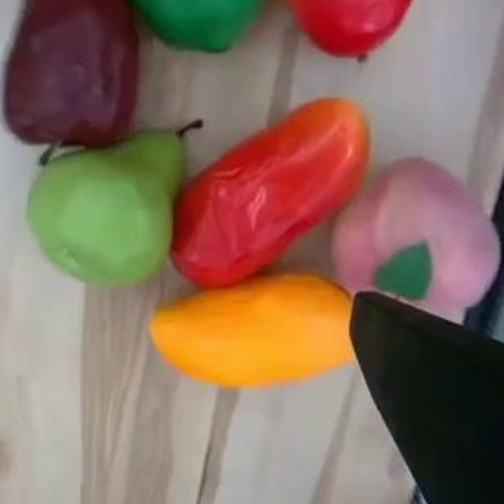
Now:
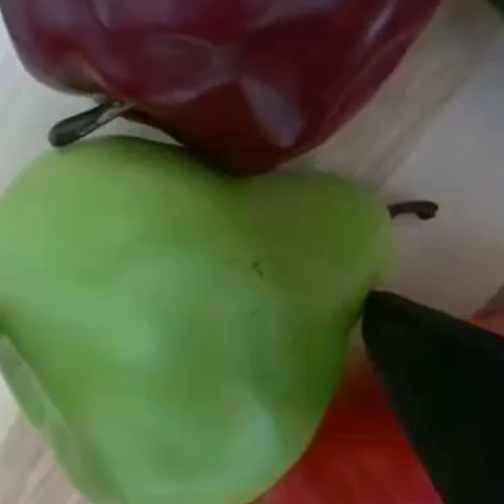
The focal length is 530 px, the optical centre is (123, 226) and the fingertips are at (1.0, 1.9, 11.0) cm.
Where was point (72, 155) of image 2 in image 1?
[48, 167]
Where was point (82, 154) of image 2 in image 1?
[51, 166]
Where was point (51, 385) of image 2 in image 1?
[72, 249]
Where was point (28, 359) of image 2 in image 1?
[62, 245]
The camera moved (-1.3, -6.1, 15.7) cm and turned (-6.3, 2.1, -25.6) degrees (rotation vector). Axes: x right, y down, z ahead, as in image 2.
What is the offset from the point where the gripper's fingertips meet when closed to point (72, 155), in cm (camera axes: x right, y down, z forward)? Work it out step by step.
Match in image 1: (48, 167)
Lens distortion: small
Corrected for the turn = (48, 167) rotated by (6.3, -2.1, 25.6) degrees = (74, 77)
Disparity in y = 77 - 155 = -78 px
Pixels from centre = 77 - 226 = -149 px
Depth = (focal length * move down - pixels from centre * move ahead) / disparity = (530 * (-6.1) - (-149) * 15.7) / (-78) = (-3233 - (-2339.3)) / (-78) = -893.7 / (-78) = 11.5 cm
Right of the camera = (x - centre x) * depth / focal length = (72 - 123) * 11.5 / 530 = -1.1 cm
Down from the camera = (y - centre y) * depth / focal length = (155 - 226) * 11.5 / 530 = -1.5 cm
Offset = (right, down, depth) - fingertips = (-1.1, -1.5, 11.5) - (1.0, 1.9, 11.0) = (-2.1, -3.4, 0.5) cm
Would closing now pinch that exact spot? no
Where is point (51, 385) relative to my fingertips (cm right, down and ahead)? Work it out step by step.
Match in image 1: (72, 249)
Lens distortion: small
Corrected for the turn = (72, 249) rotated by (6.3, -2.1, 25.6) degrees = (61, 164)
Disparity in y = 164 - 385 = -221 px
Pixels from centre = 164 - 226 = -62 px
Depth = (focal length * move down - pixels from centre * move ahead) / disparity = (530 * (-6.1) - (-62) * 15.7) / (-221) = (-3233 - (-973.4)) / (-221) = -2259.6 / (-221) = 10.2 cm
Right of the camera = (x - centre x) * depth / focal length = (51 - 123) * 10.2 / 530 = -1.4 cm
Down from the camera = (y - centre y) * depth / focal length = (385 - 226) * 10.2 / 530 = 3.1 cm
Offset = (right, down, depth) - fingertips = (-1.4, 3.1, 10.2) - (1.0, 1.9, 11.0) = (-2.4, 1.2, -0.8) cm
Would closing now pinch that exact spot? maybe
